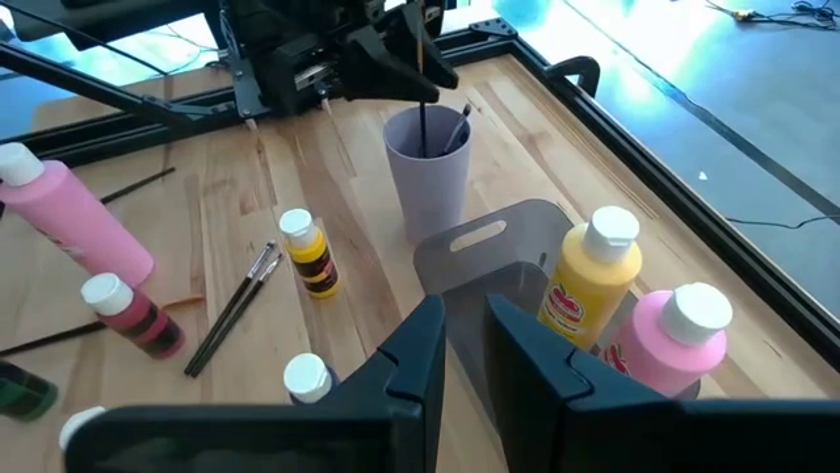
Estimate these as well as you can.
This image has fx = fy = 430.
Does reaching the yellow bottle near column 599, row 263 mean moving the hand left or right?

Right

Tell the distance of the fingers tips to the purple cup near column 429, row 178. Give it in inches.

10.0 in

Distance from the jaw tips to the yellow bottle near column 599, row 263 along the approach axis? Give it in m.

0.137 m

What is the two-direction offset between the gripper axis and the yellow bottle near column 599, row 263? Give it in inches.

3.6 in right / 1.9 in down

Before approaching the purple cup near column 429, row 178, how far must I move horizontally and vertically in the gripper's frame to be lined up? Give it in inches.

0.4 in left / 0.9 in down

